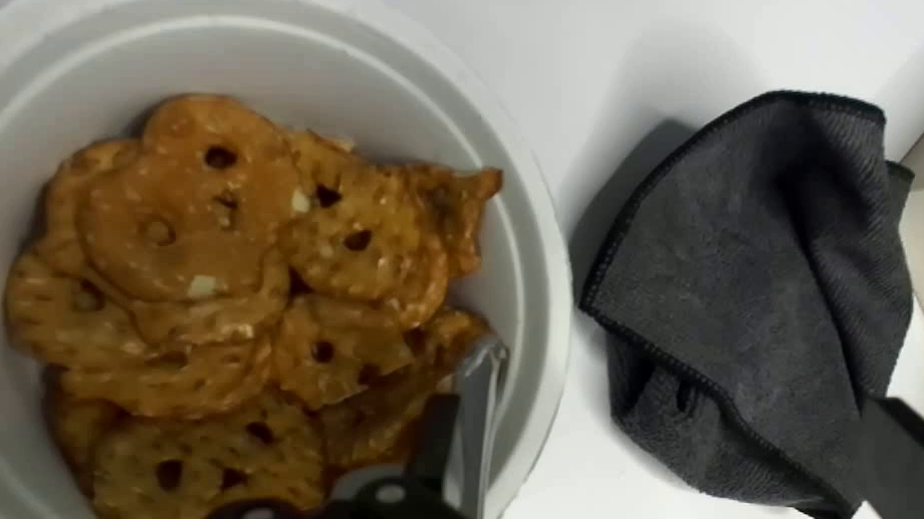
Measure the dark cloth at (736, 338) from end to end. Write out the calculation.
Real size ≈ 15.2 cm
Edge pixels: (697, 487), (803, 93)
Size in the image = sqrt((803 - 697)^2 + (487 - 93)^2) = 408 px
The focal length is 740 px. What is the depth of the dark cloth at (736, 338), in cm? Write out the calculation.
Distance = focal length * real size / size in the image = 740 * 15.2 / 408 = 27.6 cm
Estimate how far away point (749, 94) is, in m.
0.34
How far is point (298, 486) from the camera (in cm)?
18.8
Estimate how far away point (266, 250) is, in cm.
18.5
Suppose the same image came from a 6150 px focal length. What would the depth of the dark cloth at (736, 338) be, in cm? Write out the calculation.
Distance = focal length * real size / size in the image = 6150 * 15.2 / 408 = 229.1 cm
